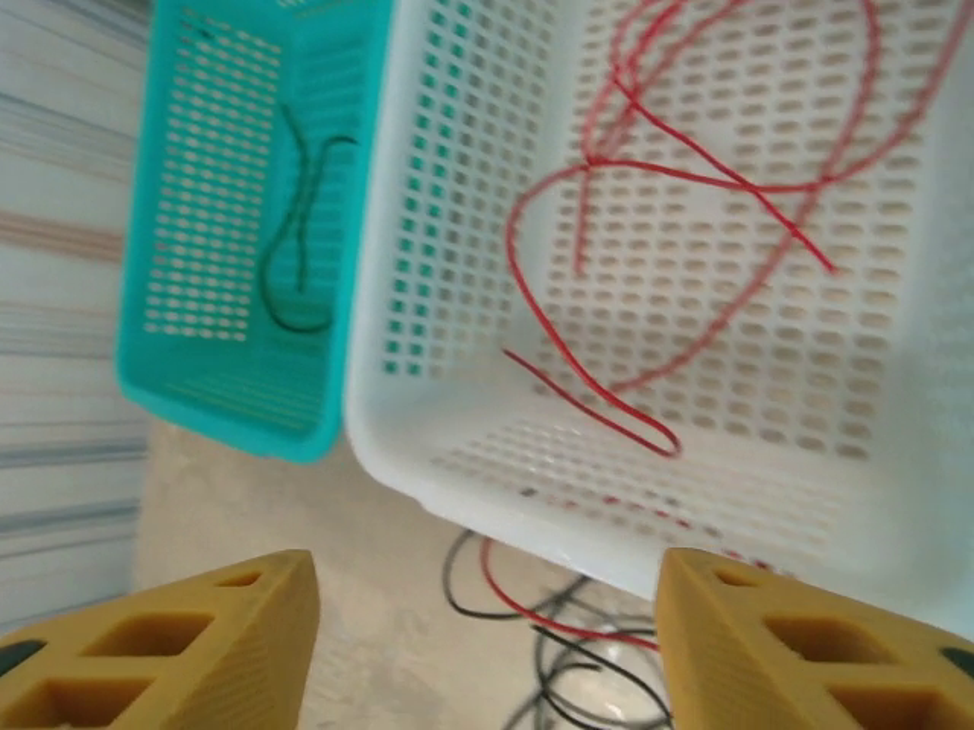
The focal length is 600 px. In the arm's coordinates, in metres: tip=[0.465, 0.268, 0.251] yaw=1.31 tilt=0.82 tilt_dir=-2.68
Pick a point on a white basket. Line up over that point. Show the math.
White basket: pixel (824, 418)
Going straight down, the gripper lands at: (758, 486)
Error right in the picture ≈ 0.024 m
Error up in the picture ≈ 0.028 m
Picture right, in the arm's axes = (cos(yaw), sin(yaw)) = (cos(1.31), sin(1.31)) = (0.258, 0.966)
Picture up, in the arm's axes = (-sin(yaw), cos(yaw)) = (-0.966, 0.258)
Move = error right × picture right + error up × picture up = 0.024 × (0.258, 0.966) + 0.028 × (-0.966, 0.258) = (-0.021, 0.030) m
Target = tip + move = (0.465, 0.268) + (-0.021, 0.030) = (0.444, 0.298) m
Distance to move = √((-0.021)² + 0.030²) = 0.037 m
Lined up to begin with (within 0.02 m)? 0.037 ≥ 0.02, so no
